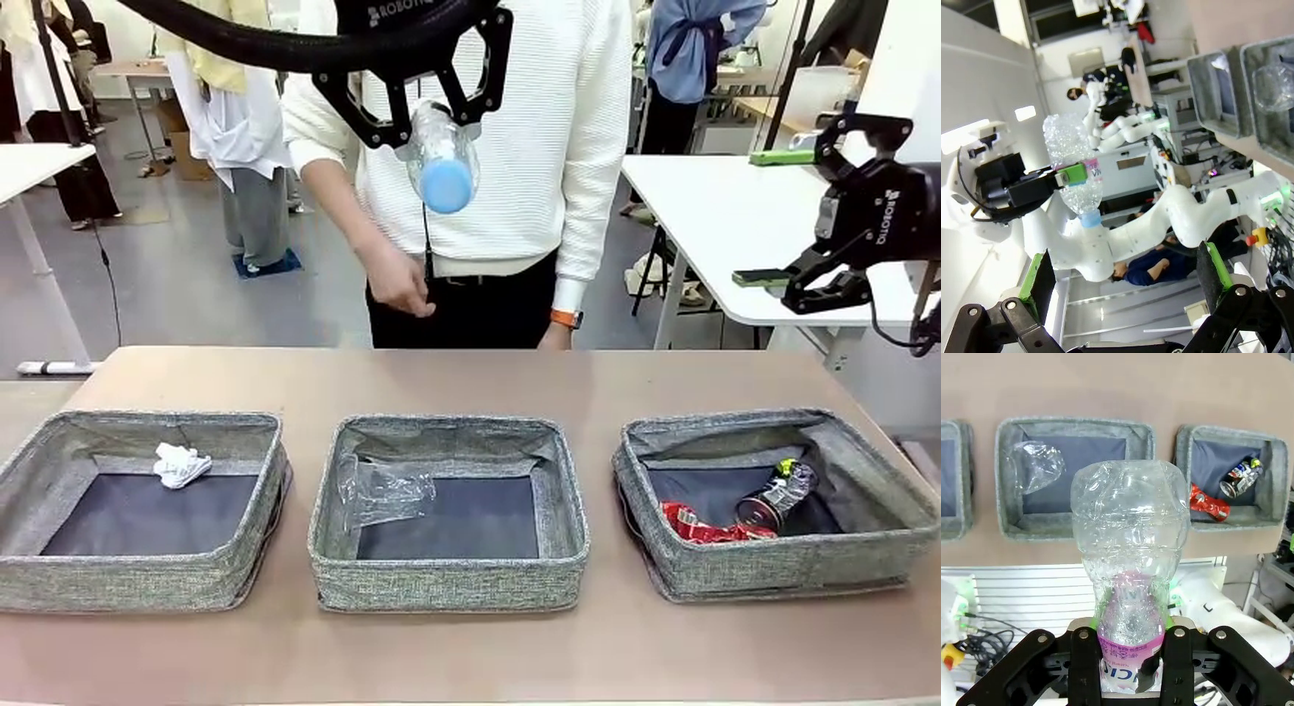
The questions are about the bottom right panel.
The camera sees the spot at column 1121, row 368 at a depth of 48.2 centimetres.
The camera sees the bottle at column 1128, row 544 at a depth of 11.0 centimetres.
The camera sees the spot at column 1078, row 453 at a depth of 51.5 centimetres.
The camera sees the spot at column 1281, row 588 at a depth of 208.5 centimetres.
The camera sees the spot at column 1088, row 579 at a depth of 77.0 centimetres.
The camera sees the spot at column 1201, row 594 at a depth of 75.6 centimetres.
